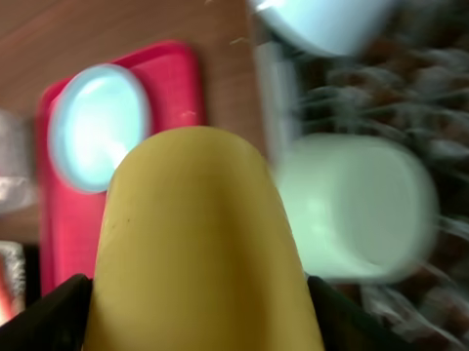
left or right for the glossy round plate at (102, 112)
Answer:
Left
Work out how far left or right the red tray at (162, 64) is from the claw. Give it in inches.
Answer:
Left: 1.8 in
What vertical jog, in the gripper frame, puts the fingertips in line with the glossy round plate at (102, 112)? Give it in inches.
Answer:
Down: 1.6 in
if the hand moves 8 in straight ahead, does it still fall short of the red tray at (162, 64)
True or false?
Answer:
True
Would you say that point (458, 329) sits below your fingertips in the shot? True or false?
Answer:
True
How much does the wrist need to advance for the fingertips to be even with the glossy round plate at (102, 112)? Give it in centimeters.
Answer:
Approx. 39.8 cm
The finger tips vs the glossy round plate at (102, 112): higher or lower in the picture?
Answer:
Lower
